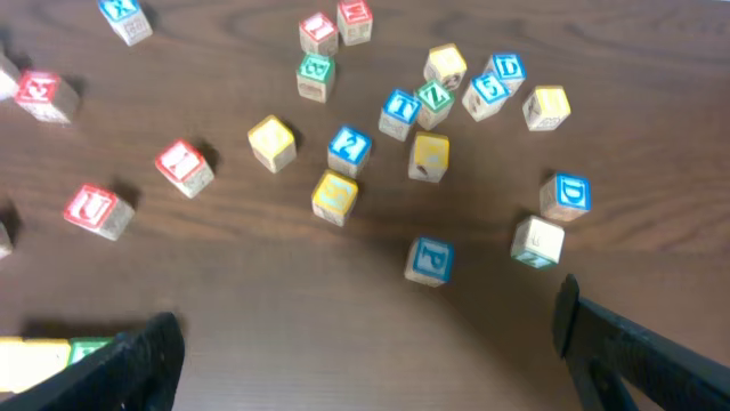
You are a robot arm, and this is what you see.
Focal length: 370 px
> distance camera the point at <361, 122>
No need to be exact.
approximately 376 millimeters
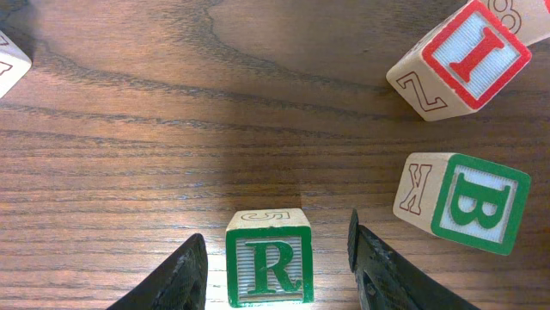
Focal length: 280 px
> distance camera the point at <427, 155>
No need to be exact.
approximately 111 millimeters
